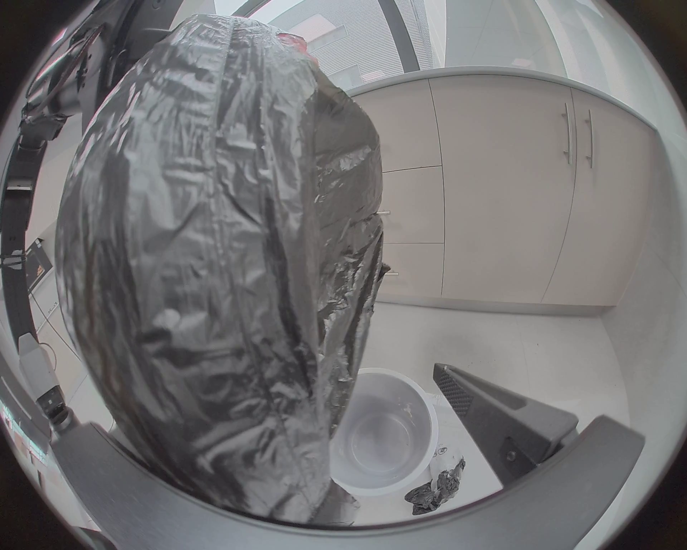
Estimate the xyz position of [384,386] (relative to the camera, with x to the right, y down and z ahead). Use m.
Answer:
(0.086, 0.234, 0.349)

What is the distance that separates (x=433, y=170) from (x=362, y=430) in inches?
28.59

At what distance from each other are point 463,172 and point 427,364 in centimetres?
57.9

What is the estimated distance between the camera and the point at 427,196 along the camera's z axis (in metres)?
0.455

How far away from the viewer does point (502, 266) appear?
1.517 ft

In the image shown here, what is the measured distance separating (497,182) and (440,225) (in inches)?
7.65

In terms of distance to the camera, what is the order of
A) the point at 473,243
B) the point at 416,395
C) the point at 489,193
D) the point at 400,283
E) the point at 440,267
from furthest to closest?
the point at 400,283 → the point at 440,267 → the point at 473,243 → the point at 489,193 → the point at 416,395

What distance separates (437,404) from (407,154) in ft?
2.261

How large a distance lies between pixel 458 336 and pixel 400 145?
0.649 metres

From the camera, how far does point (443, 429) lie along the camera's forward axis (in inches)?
14.65

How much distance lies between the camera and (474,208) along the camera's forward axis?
41.5 centimetres

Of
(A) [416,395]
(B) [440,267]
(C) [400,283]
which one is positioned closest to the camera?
(A) [416,395]

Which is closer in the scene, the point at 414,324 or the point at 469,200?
the point at 469,200

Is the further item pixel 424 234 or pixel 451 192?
pixel 424 234

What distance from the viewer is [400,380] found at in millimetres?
317

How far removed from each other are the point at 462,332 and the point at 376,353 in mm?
331

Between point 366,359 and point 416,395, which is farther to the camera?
point 366,359

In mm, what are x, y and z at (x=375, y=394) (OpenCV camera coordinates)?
(73, 273, 375)

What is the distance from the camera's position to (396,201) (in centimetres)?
50.2

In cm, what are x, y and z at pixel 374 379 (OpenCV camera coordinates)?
(6.3, 21.1, 34.4)

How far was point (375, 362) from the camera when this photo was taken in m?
0.613

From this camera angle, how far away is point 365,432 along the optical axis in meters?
0.420

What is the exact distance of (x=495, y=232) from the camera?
42.3 cm
